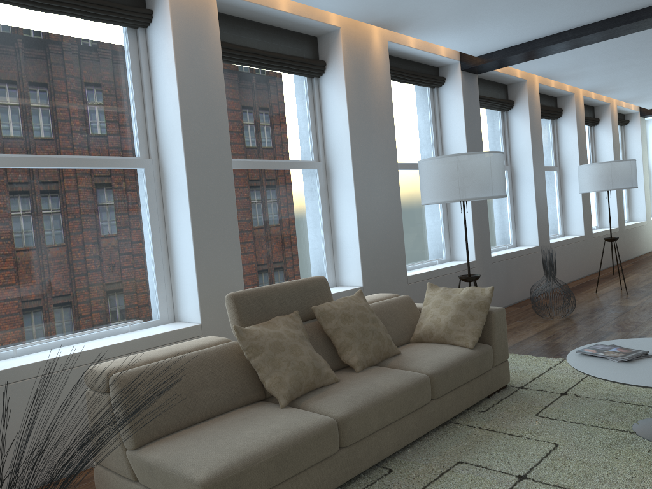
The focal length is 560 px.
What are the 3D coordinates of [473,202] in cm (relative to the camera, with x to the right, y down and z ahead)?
(174, -49, 665)

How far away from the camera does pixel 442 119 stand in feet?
22.2

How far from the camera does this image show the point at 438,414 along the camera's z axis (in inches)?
130

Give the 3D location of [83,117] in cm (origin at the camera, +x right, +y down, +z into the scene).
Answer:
(-159, -83, 369)

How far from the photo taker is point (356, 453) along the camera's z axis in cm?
275

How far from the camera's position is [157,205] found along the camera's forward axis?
4.01 metres

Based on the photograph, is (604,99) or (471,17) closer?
(471,17)

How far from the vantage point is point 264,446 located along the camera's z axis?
2.39 metres

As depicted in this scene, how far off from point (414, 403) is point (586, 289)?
5.85 meters

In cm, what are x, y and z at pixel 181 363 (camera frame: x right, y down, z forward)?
(-72, 59, 280)

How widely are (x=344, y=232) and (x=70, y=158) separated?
8.07 feet

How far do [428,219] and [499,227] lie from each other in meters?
1.78

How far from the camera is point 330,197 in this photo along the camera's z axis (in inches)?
208

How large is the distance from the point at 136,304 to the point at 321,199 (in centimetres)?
204

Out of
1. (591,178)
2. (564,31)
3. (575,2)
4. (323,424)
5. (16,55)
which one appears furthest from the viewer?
(591,178)

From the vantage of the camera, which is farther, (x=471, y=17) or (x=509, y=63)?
(x=509, y=63)

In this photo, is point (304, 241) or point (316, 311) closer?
point (316, 311)

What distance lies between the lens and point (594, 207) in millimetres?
10686

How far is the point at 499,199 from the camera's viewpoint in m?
7.86

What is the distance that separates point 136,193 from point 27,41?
113cm

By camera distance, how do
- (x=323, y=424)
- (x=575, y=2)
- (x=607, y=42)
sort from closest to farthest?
(x=323, y=424)
(x=575, y=2)
(x=607, y=42)

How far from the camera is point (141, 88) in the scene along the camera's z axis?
3995 millimetres

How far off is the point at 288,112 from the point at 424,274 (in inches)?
85.3
